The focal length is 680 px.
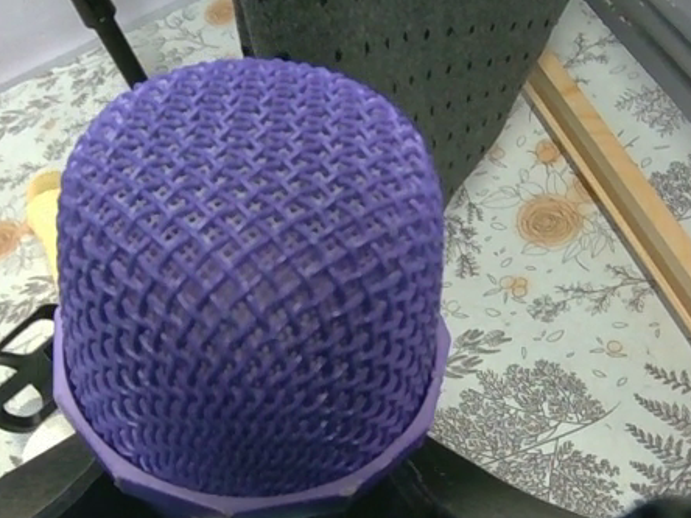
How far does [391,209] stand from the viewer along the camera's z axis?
0.06 meters

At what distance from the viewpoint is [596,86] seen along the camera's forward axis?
1.658 ft

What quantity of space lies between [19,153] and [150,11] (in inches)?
7.42

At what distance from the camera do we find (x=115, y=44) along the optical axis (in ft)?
1.52

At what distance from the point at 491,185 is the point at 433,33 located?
7.26 inches

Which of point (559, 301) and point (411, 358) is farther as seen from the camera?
point (559, 301)

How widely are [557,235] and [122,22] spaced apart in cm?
45.4

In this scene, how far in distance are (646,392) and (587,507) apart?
7.4cm

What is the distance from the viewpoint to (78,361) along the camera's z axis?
0.07m

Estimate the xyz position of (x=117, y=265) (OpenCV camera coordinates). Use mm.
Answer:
(-20, 1, 58)

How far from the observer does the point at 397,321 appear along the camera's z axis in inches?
2.48

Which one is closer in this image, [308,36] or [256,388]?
[256,388]

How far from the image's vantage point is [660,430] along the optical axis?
1.256 ft

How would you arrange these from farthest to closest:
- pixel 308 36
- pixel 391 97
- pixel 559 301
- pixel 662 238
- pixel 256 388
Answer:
pixel 559 301 → pixel 662 238 → pixel 391 97 → pixel 308 36 → pixel 256 388

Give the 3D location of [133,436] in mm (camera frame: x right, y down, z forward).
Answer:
(-21, 18, 65)

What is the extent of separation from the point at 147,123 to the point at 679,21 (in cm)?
57.9

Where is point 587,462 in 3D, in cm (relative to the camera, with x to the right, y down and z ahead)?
(13.0, 11.2, 38.0)

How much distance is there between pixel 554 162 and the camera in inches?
18.91

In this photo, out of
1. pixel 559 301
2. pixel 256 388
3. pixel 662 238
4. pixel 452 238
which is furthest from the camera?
pixel 452 238

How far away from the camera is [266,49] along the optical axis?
21.8 centimetres

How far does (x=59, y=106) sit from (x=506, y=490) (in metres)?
0.62

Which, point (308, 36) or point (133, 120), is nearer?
point (133, 120)

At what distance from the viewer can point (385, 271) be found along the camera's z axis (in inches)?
2.40
